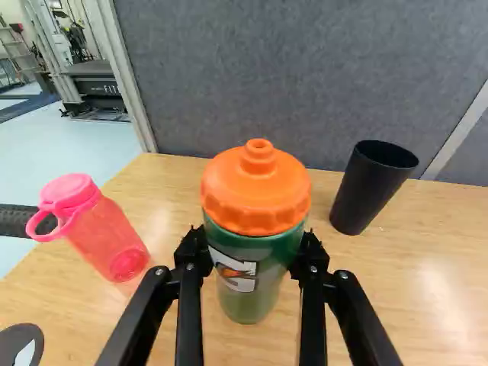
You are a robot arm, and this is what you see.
Tell me the distance from the viewpoint to the black cup at (x=380, y=165). I need it in inches.

10.0

The black cup at (x=380, y=165): how wide, in inches?

3.3

How much does the black cup at (x=380, y=165) measure along its longest side, in inches?

7.0

